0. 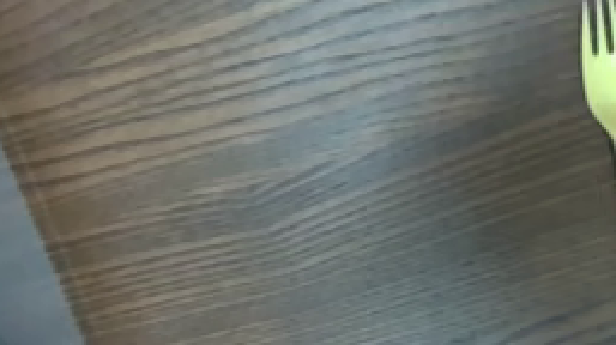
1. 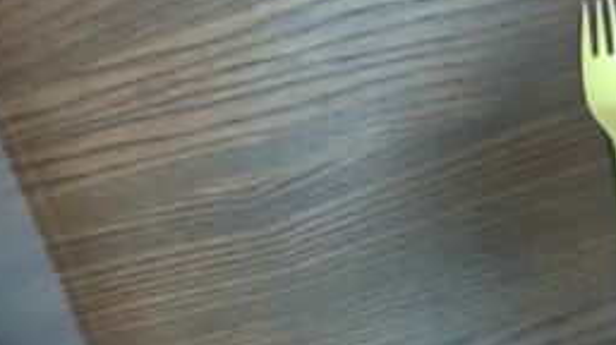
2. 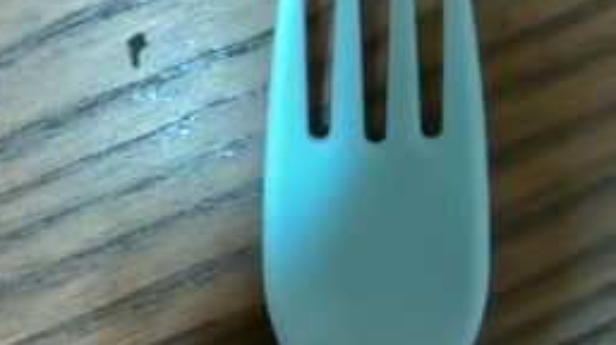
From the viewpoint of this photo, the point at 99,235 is 9.4 cm away.
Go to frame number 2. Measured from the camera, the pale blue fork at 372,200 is 8.4 cm away.
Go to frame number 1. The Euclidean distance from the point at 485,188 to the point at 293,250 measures 8.8 cm.
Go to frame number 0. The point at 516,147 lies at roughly 32.0 cm from the camera.
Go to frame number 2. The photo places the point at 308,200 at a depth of 8.5 cm.
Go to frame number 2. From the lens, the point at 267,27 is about 8.7 cm away.
